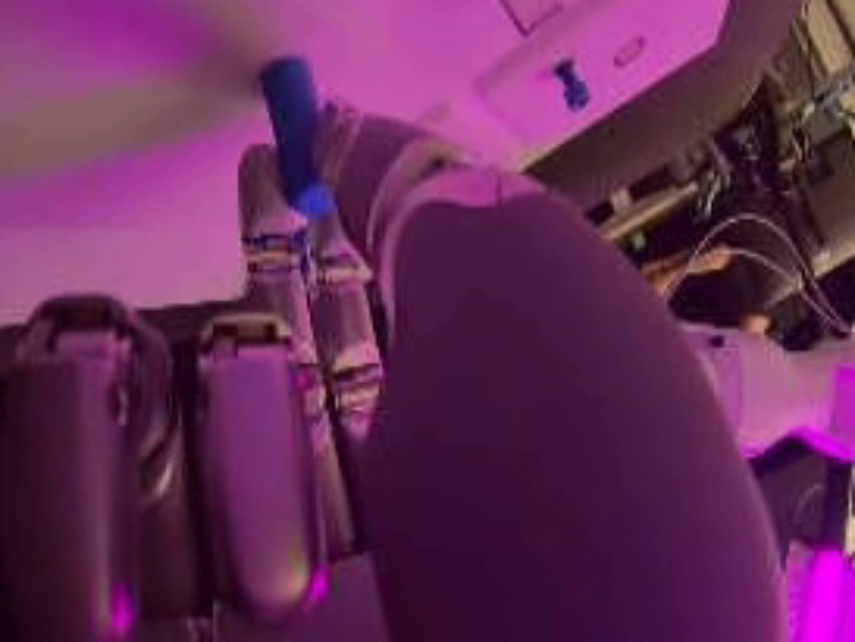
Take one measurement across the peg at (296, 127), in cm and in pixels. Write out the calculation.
Real size ≈ 4.6 cm
Endpoints: (282, 58), (316, 220)
Size in pixels = √((316 - 282)² + (220 - 58)²) = 166 px
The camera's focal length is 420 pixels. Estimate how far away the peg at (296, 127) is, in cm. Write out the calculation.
Depth = focal length · real size / size in pixels = 420 · 4.6 / 166 = 11.6 cm
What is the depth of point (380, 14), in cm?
13.6
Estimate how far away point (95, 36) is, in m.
0.09
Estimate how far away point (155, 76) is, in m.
0.11
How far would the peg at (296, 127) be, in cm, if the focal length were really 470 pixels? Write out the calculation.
Depth = focal length · real size / size in pixels = 470 · 4.6 / 166 = 13.0 cm
